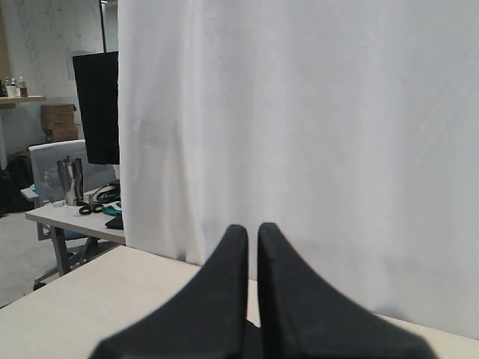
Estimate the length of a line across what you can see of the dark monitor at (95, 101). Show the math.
Physical span ≈ 38.7 cm
Edges: (95, 54), (96, 163)
Span in pixels = √((96 − 95)² + (163 − 54)²) = 109 px
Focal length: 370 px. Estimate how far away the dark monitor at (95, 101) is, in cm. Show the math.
Distance from the camera = focal length × physical span / span in pixels = 370 × 38.7 / 109 = 131.4 cm
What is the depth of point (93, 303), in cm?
77.7
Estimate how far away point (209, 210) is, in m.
0.885
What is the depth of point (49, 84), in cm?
491.6
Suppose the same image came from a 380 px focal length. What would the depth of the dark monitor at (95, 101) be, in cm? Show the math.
Distance from the camera = focal length × physical span / span in pixels = 380 × 38.7 / 109 = 134.9 cm
